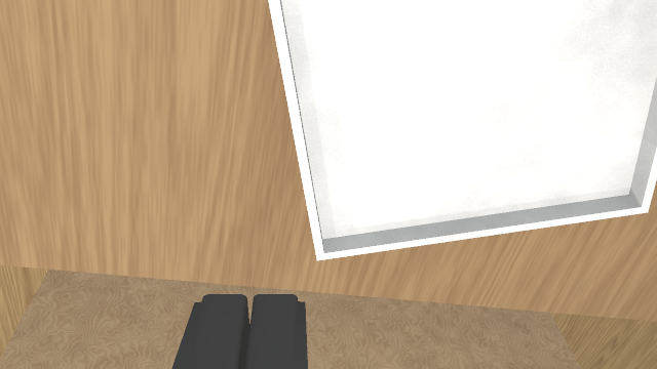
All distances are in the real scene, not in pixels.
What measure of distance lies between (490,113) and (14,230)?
25.3cm

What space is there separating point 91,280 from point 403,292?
55.8 centimetres

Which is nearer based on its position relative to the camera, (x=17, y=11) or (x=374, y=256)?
(x=17, y=11)

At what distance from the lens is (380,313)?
0.782 m

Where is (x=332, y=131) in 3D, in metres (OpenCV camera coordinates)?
(0.002, -0.026, 0.255)

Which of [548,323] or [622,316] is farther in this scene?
[548,323]

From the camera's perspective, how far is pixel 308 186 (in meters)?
0.257

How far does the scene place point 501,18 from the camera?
230 mm

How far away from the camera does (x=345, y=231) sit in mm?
289

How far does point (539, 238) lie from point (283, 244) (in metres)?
0.150

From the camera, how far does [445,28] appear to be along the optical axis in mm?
231

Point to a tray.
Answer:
(467,116)

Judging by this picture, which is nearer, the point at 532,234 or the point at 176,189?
the point at 176,189

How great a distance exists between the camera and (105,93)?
9.41 inches

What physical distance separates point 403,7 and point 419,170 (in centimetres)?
8.4

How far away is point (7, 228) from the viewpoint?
27.6 centimetres

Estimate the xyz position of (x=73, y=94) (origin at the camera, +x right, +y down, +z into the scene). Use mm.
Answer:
(-116, -41, 238)

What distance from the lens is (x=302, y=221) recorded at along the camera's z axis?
0.943 feet
